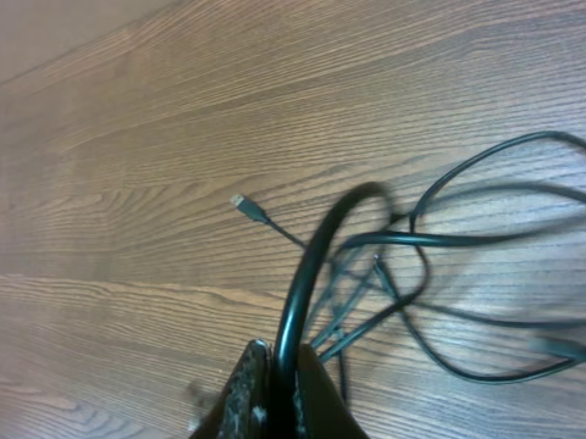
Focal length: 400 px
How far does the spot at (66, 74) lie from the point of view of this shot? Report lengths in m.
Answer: In camera coordinates, the spot at (66, 74) has a depth of 0.660 m.
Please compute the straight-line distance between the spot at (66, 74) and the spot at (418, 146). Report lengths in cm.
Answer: Going straight from the spot at (66, 74) to the spot at (418, 146) covers 61.5 cm.
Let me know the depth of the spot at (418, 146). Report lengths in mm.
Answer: In camera coordinates, the spot at (418, 146) has a depth of 334 mm.
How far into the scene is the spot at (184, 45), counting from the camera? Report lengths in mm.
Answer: Measured from the camera, the spot at (184, 45) is 509 mm away.
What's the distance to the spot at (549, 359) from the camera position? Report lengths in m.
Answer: The z-distance from the camera to the spot at (549, 359) is 0.267 m.
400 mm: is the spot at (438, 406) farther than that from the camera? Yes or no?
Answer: no
